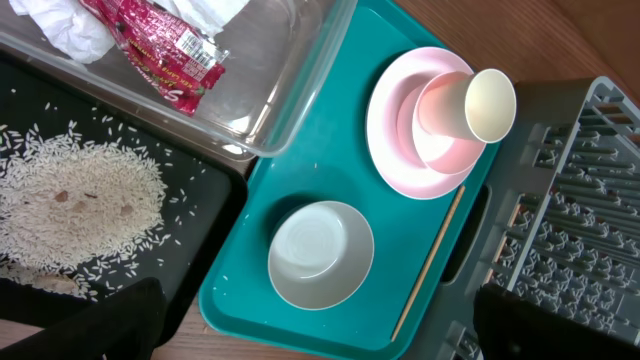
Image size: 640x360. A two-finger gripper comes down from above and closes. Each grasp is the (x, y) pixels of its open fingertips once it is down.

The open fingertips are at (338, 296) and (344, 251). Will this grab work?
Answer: No

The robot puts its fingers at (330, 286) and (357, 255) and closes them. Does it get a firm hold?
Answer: No

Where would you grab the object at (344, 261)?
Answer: [[277, 196], [307, 220]]

